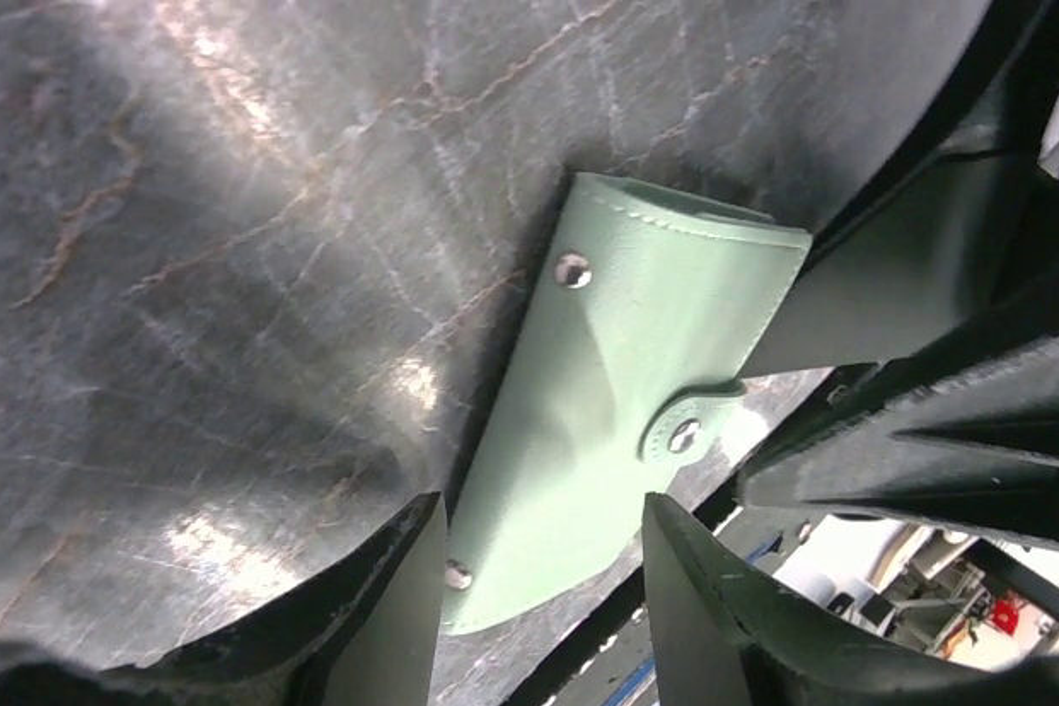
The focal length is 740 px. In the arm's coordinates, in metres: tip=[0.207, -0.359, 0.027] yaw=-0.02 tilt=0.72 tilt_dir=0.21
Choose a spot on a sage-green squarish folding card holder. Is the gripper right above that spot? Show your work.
Sage-green squarish folding card holder: pixel (669, 273)
Where the gripper would land: (522, 485)
Offset right in the picture ≈ 0.031 m
Offset up in the picture ≈ 0.041 m
Picture right, in the arm's axes = (cos(yaw), sin(yaw)) = (cos(-0.02), sin(-0.02)) = (1.000, -0.020)
Picture up, in the arm's axes = (-sin(yaw), cos(yaw)) = (0.020, 1.000)
Move = offset right × picture right + offset up × picture up = 0.031 × (1.000, -0.020) + 0.041 × (0.020, 1.000) = (0.032, 0.040) m
Target = tip + move = (0.207, -0.359) + (0.032, 0.040) = (0.239, -0.319) m
Distance to move = √(0.032² + 0.040²) = 0.051 m
Lined up (within 0.02 m)? 0.051 ≥ 0.02, so no
